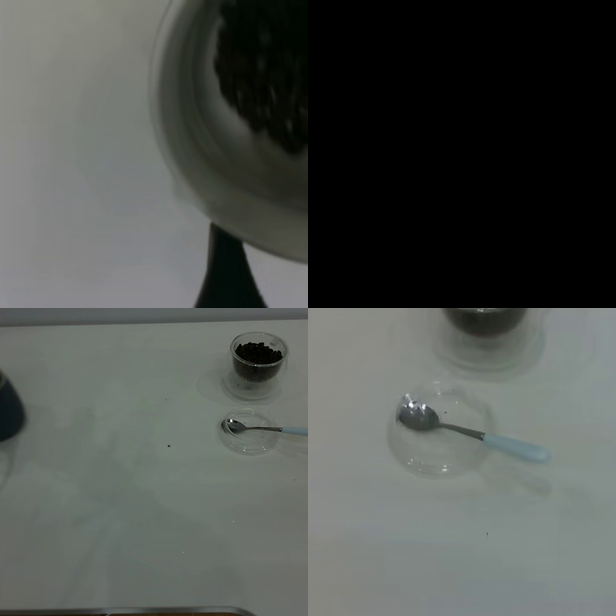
<question>Where along the depth axis is the lid near (440, 455), counting from the camera? Round it.</question>
<answer>58 cm</answer>
<question>Work out how far the spot at (477, 494) is from the camera's viewpoint. Round it.</question>
<answer>55 cm</answer>
<question>Quick one: depth of the spoon near (472, 434)? Round it.</question>
<answer>59 cm</answer>
<question>What distance is the spot at (422, 553) from the camera at? Round it.</question>
<answer>53 cm</answer>
<question>Distance of the spot at (506, 349) from the lens? Round it.</question>
<answer>63 cm</answer>
<question>What's the distance to the spot at (608, 602) from the camera position? Round it.</question>
<answer>49 cm</answer>
<question>What's the range from the camera to the spot at (341, 453)? Round it.</question>
<answer>58 cm</answer>
